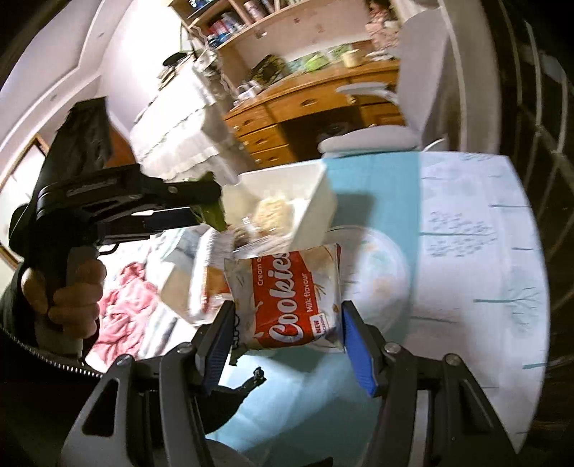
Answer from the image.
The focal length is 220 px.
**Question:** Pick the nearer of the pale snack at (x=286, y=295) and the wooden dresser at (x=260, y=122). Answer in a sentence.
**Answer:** Of the pale snack at (x=286, y=295) and the wooden dresser at (x=260, y=122), the one in front from the camera's view is the pale snack.

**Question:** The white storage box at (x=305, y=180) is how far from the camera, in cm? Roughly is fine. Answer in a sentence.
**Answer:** The white storage box at (x=305, y=180) appears at a camera distance of 41 cm.

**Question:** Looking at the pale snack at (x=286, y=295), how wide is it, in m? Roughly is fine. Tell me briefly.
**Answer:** The pale snack at (x=286, y=295) has a width of 0.06 m.

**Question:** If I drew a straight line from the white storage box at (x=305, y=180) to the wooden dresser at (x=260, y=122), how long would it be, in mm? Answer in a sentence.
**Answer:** From the white storage box at (x=305, y=180) to the wooden dresser at (x=260, y=122) it is 975 mm.

